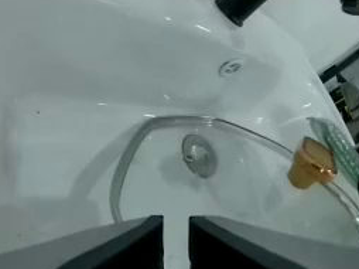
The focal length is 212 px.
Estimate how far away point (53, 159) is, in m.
0.16
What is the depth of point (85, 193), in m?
0.16
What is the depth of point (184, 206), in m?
0.22
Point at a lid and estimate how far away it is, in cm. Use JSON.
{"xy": [253, 180], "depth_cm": 30.7}
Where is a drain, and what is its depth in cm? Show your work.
Position in the image: (200, 156)
Edge pixels: (185, 136), (211, 174)
Apparent size = √((211 − 185)² + (174 − 136)²) = 46 px
True size ≈ 6.1 cm
Distance = focal length × true size / apparent size = 212 × 6.1 / 46 = 28.1 cm
